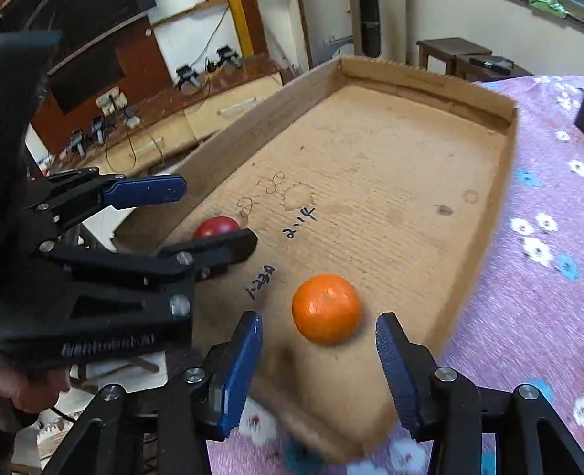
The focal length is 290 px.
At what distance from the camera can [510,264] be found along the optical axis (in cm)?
15.9

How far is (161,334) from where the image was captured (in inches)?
3.42

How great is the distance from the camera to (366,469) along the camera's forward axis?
0.356ft

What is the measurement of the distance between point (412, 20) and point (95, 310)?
2.218 meters

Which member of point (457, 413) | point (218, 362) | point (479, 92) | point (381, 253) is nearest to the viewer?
point (457, 413)

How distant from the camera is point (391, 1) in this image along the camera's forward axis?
1.270m

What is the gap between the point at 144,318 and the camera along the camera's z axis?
82 millimetres

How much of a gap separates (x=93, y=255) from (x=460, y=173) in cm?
24.0

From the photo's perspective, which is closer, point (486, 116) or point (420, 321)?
point (420, 321)

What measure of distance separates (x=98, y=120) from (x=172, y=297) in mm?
1941

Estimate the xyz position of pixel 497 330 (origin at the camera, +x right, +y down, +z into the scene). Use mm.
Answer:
(121, 55, 137)

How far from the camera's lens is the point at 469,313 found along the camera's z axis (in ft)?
0.486

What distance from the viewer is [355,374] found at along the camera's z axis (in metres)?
0.136

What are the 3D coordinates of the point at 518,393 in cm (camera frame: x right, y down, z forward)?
(6.3, 4.4, 5.6)

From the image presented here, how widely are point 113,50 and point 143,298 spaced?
2.008 metres

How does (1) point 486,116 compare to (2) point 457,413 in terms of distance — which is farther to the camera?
(1) point 486,116

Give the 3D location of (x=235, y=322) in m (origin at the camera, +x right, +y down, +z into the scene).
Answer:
(-0.034, 0.050, 0.165)

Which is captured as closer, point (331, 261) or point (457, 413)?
point (457, 413)

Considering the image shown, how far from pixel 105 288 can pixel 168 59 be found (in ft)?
6.579

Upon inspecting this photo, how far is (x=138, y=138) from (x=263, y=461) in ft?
5.532

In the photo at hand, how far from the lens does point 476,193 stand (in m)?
0.186

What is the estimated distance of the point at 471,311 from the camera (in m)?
0.149

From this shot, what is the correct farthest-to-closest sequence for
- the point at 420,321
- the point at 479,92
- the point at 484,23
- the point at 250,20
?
the point at 250,20, the point at 484,23, the point at 479,92, the point at 420,321
